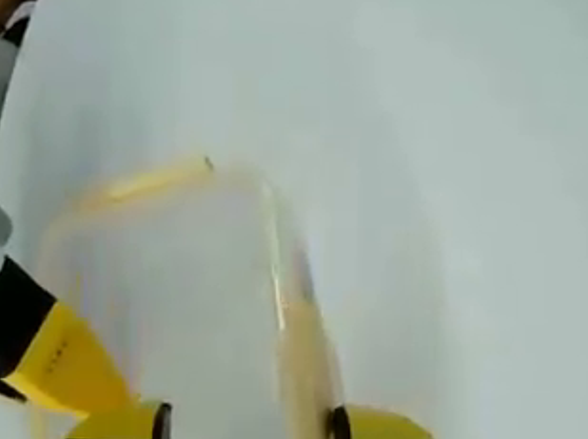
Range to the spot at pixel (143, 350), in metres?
I'd estimate 0.201 m.

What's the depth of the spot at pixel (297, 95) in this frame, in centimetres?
It's roughly 24.0 cm from the lens.

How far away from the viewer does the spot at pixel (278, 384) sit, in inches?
That's 7.3 in.

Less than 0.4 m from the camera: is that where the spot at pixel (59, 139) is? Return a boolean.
True

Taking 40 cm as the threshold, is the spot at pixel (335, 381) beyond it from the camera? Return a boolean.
False

